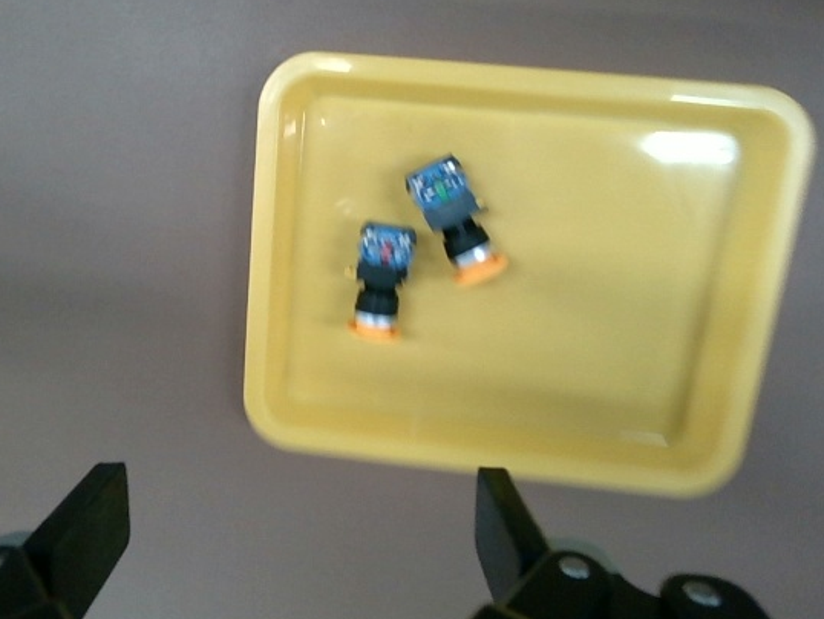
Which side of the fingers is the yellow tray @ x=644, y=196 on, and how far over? 20.8 cm to the right or so.
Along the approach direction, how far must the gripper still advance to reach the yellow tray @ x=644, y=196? Around 23.3 cm forward.
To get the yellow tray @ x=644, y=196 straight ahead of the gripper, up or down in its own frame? Move up.
